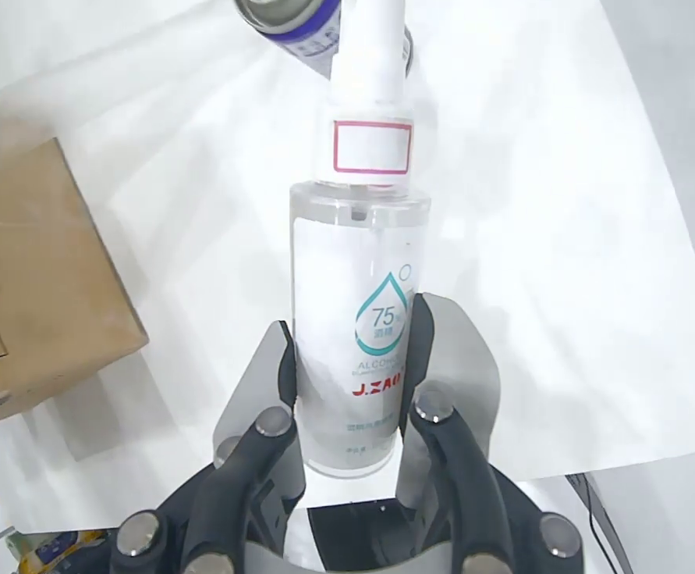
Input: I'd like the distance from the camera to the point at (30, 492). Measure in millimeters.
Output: 534 mm.
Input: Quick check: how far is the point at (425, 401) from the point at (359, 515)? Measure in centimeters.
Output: They're about 25.0 cm apart.
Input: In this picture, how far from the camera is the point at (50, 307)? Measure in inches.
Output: It's 11.5 in away.
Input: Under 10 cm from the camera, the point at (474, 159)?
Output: no
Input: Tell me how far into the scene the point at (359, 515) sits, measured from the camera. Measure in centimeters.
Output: It's roughly 28.0 cm from the lens.
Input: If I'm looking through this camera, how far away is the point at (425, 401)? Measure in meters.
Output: 0.080 m or so.
